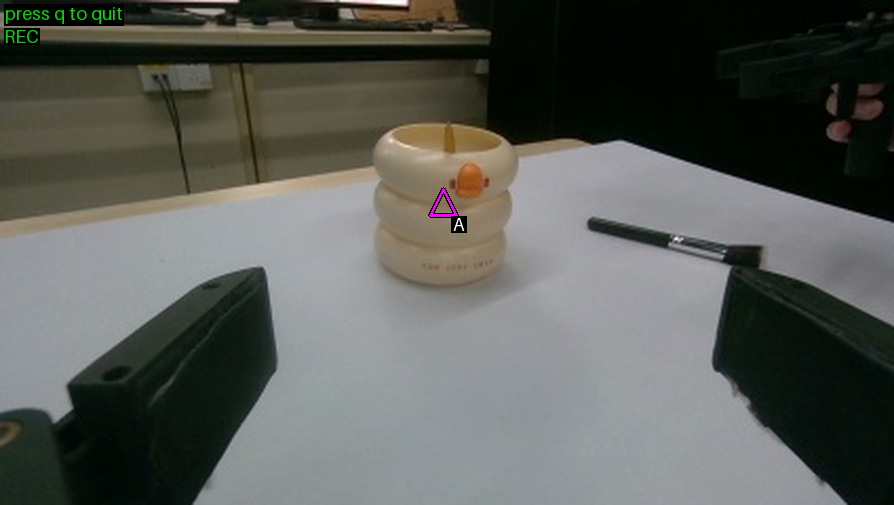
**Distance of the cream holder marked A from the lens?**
298 millimetres.

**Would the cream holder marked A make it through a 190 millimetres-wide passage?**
Yep.

